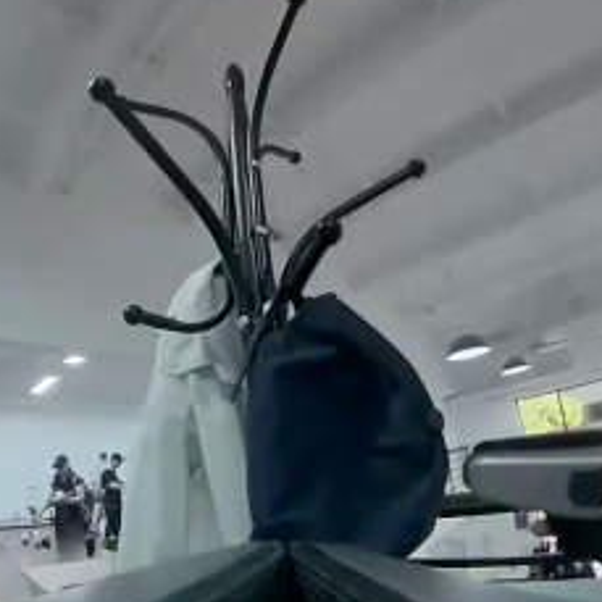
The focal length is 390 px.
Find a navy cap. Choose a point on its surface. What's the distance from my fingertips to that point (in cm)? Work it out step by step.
Where the fingertips would meet: at (304, 522), depth ≈ 11.0 cm
Navy cap: at (345, 450), depth ≈ 25.8 cm
Forward = object depth − fingertip depth = 25.8 − 11.0 = 14.8 cm
Right of the fingertips ≈ 3.8 cm
Down from the fingertips ≈ 2.1 cm
Straight-line distance = √(forward² + right² + down²) = √(14.8² + 3.8² + 2.1²) = 15.4 cm
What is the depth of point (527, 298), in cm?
536.4
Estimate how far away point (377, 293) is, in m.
5.313
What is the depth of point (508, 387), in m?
5.979
